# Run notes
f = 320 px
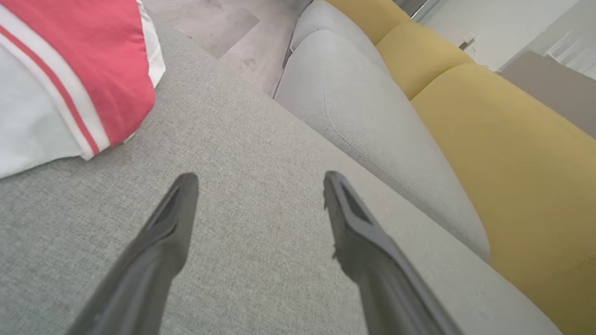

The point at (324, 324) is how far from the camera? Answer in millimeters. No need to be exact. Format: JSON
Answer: {"estimate_mm": 208}
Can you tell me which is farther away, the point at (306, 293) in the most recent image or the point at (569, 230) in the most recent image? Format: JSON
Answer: {"estimate": "point at (569, 230) in the most recent image"}
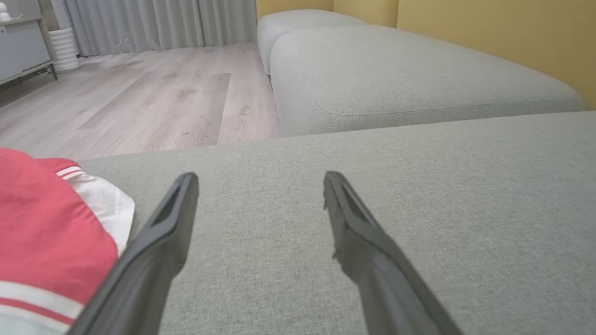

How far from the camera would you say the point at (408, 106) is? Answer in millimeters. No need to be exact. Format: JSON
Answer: {"estimate_mm": 618}
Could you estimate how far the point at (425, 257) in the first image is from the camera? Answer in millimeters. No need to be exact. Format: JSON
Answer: {"estimate_mm": 367}
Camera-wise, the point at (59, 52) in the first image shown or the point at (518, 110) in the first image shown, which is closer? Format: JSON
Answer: {"estimate": "point at (59, 52) in the first image shown"}
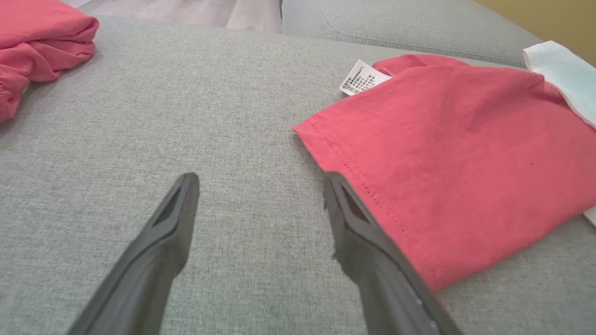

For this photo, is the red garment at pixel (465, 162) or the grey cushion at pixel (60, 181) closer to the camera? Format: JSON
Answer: {"estimate": "grey cushion"}
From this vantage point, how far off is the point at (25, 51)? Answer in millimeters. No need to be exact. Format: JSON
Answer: {"estimate_mm": 190}
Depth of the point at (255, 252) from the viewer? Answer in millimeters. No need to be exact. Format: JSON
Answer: {"estimate_mm": 151}
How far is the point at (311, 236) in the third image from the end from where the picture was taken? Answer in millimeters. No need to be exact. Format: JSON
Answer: {"estimate_mm": 255}
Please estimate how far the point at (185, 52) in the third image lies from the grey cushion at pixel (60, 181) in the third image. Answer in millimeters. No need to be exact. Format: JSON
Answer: {"estimate_mm": 185}
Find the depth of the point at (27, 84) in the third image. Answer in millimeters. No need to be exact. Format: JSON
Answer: {"estimate_mm": 191}
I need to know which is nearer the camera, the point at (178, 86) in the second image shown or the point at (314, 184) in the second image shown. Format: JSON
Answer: {"estimate": "point at (314, 184) in the second image shown"}
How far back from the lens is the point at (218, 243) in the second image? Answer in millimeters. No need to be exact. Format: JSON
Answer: {"estimate_mm": 240}
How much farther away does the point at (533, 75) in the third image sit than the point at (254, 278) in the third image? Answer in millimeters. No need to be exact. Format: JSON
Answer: {"estimate_mm": 115}
